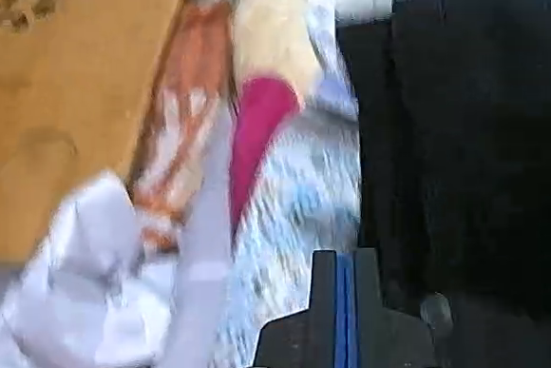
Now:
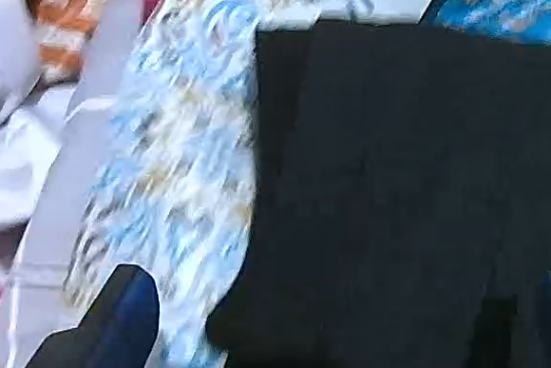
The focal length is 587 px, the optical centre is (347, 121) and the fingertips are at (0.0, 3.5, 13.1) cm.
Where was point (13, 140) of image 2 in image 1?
[129, 301]
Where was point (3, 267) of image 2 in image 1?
out of view
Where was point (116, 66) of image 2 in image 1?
[214, 243]
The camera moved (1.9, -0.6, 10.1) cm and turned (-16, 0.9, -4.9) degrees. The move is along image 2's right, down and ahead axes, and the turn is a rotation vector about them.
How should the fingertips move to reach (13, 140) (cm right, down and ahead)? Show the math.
Same point in image 1: (129, 301)
Lens distortion: too large to triangulate
Estimated depth ≈ 27.3 cm
Right of the camera ≈ -17.6 cm
Down from the camera ≈ 1.0 cm
Offset = (right, down, depth) - fingertips = (-17.6, 1.0, 27.3) - (0.0, 3.5, 13.1) = (-17.6, -2.5, 14.2) cm
Between the fingers? no
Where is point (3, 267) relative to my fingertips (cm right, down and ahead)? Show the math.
Same point in image 1: out of view, so can't triangulate
Estimated depth ≈ 25.9 cm
Right of the camera ≈ -17.8 cm
Down from the camera ≈ 7.6 cm
Offset = (right, down, depth) - fingertips = (-17.8, 7.6, 25.9) - (0.0, 3.5, 13.1) = (-17.8, 4.1, 12.8) cm
Between the fingers? no
